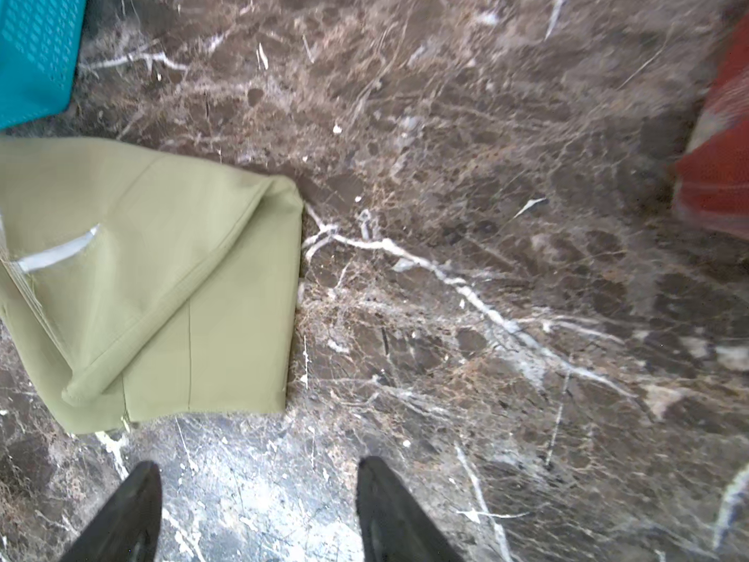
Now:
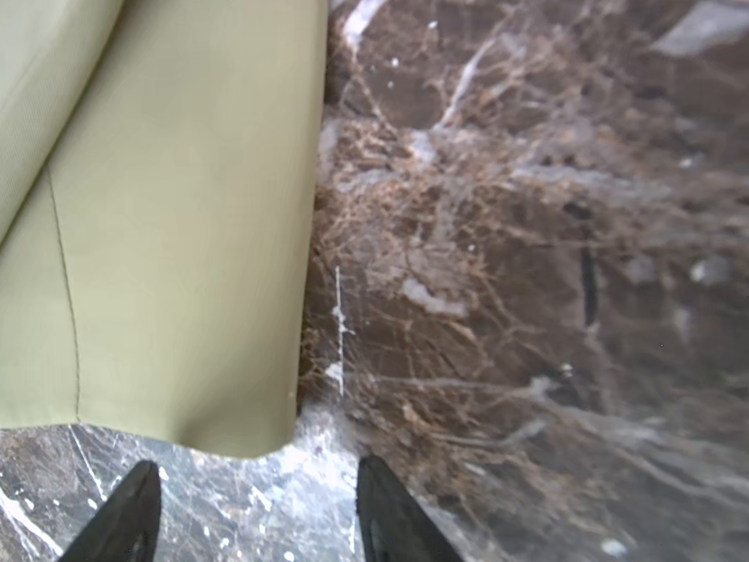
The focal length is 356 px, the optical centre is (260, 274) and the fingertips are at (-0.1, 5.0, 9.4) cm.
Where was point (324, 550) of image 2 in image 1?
[300, 469]
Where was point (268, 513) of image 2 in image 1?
[275, 453]
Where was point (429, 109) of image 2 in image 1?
[333, 281]
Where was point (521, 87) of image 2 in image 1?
[359, 276]
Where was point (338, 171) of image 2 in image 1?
[304, 300]
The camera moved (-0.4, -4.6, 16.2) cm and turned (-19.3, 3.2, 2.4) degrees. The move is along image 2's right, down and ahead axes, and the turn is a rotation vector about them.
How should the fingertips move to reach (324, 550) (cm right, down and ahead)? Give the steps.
Match in image 1: (300, 469)
Lens distortion: small
With the camera's turn undone = (300, 469) rotated by (19.3, -3.2, -2.4) degrees = (281, 331)
Shift in y = 331 - 550 = -219 px
Pixels from centre = 331 - 274 = 57 px
Depth = (focal length · move down - pixels from centre · move ahead) / shift = (356 · (-4.6) - 57 · 16.2) / (-219) = (-1637.6 - 923.4) / (-219) = -2561 / (-219) = 11.7 cm
Right of the camera ≈ 2.1 cm
Down from the camera ≈ 8.5 cm
From the fingertips = (right, down, depth) - fingertips = (2.1, 8.5, 11.7) - (-0.1, 5.0, 9.4) = (2.2, 3.5, 2.3) cm
Between the fingers? no
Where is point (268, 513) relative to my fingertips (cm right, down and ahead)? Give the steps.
Match in image 1: (275, 453)
Lens distortion: small
With the camera's turn undone = (275, 453) rotated by (19.3, -3.2, -2.4) degrees = (259, 320)
Shift in y = 320 - 513 = -193 px
Pixels from centre = 320 - 274 = 46 px
Depth = (focal length · move down - pixels from centre · move ahead) / shift = (356 · (-4.6) - 46 · 16.2) / (-193) = (-1637.6 - 745.2) / (-193) = -2382.8 / (-193) = 12.3 cm
Right of the camera ≈ 0.3 cm
Down from the camera ≈ 7.7 cm
From the fingertips = (right, down, depth) - fingertips = (0.3, 7.7, 12.3) - (-0.1, 5.0, 9.4) = (0.4, 2.7, 2.9) cm
Between the fingers? no
